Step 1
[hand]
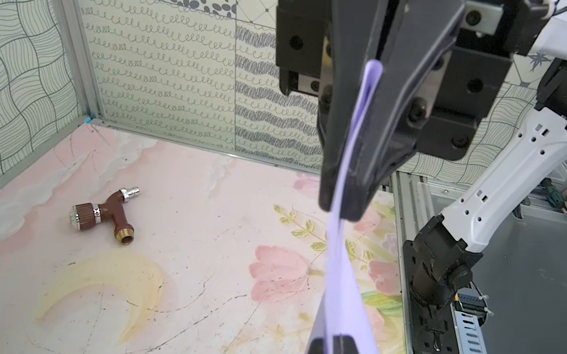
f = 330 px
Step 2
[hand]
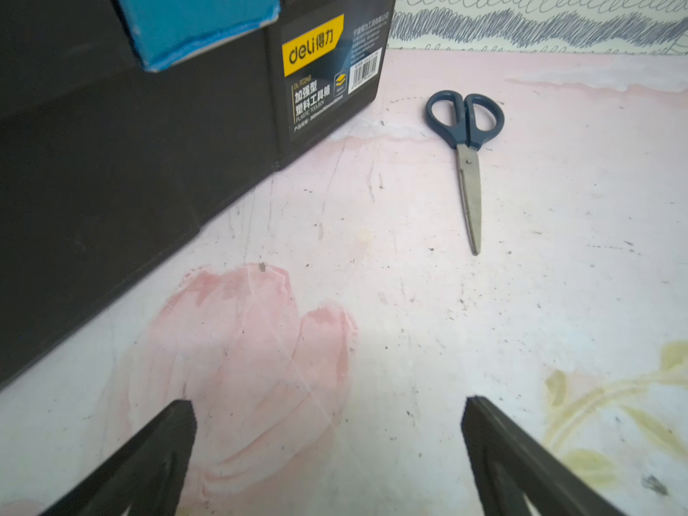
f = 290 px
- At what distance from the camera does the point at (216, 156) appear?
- approx. 15.3 centimeters
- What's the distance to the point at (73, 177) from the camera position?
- approx. 10.0 centimeters
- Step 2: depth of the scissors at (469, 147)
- approx. 24.2 centimeters
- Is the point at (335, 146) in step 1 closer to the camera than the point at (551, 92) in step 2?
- yes
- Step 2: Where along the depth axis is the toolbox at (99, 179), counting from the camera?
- approx. 10.8 centimeters
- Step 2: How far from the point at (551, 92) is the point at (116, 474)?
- approx. 41.7 centimeters
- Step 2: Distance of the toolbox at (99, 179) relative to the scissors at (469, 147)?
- approx. 24.6 centimeters
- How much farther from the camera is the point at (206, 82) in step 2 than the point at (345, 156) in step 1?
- 3.4 centimeters
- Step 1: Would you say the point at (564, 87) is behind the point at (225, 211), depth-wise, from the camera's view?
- no
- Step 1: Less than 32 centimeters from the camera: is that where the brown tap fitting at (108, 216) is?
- no
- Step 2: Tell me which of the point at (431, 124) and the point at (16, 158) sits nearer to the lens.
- the point at (16, 158)
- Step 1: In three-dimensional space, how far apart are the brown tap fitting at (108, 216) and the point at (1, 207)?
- approx. 17.1 centimeters
